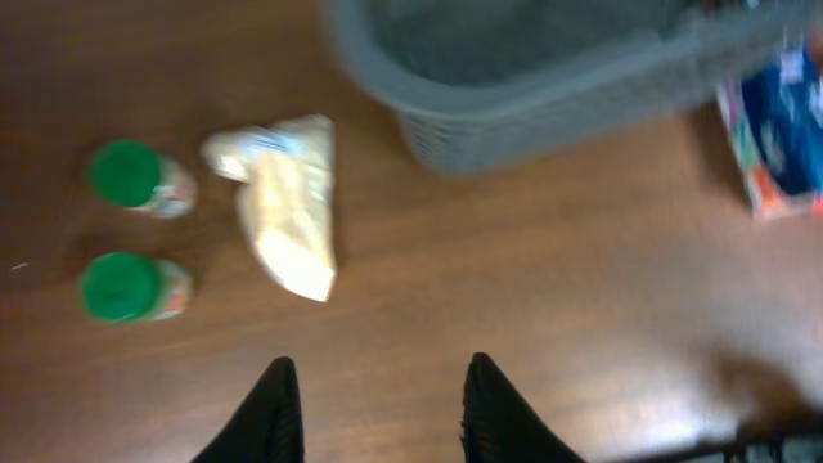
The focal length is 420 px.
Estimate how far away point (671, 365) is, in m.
0.443
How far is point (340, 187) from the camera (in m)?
0.487
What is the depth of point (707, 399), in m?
0.436
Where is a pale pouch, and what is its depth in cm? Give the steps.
Position in the image: (278, 158)
Opposite edges: (267, 128), (270, 275)
Span in pixels = √((270 - 267)² + (275 - 128)²) = 147 px
Real span ≈ 15.7 cm
Distance = focal length × real span / span in pixels = 420 × 15.7 / 147 = 44.9 cm
